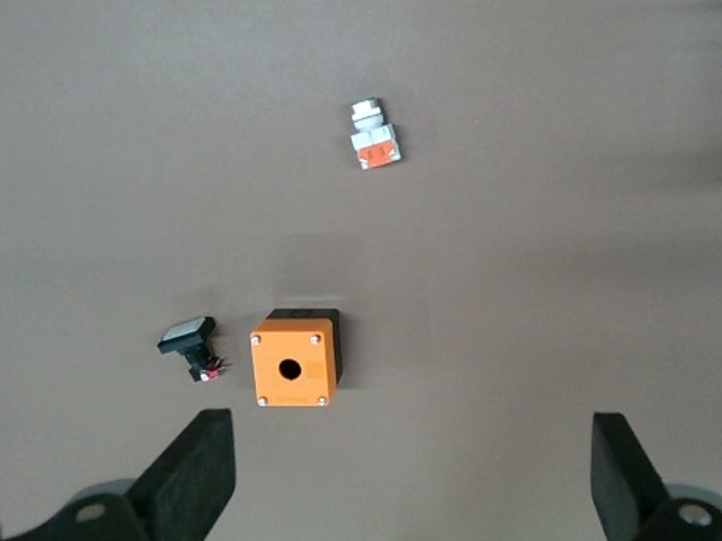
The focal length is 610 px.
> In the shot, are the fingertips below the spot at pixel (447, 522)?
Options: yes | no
no
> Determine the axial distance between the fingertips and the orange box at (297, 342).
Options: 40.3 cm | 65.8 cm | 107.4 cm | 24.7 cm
40.3 cm
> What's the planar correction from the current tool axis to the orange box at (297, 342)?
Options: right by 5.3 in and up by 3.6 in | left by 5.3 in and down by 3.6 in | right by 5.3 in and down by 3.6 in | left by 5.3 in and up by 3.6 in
left by 5.3 in and down by 3.6 in
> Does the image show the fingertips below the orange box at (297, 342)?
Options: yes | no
yes
